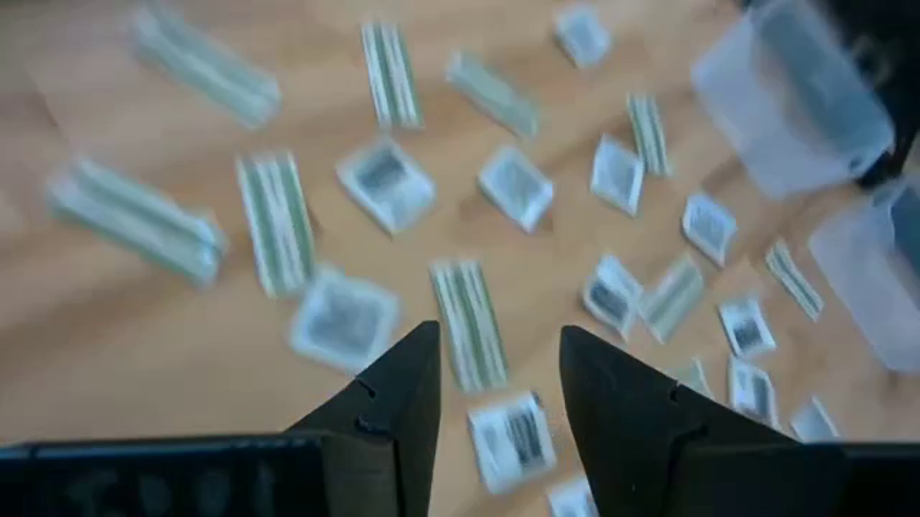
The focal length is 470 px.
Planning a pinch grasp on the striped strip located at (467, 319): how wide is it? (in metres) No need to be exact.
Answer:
Around 0.03m.
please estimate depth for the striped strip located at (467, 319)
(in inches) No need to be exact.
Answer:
Around 12in.
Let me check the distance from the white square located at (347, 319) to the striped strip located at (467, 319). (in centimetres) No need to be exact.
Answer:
Around 7cm.
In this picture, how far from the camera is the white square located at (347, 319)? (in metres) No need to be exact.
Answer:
Around 0.27m.
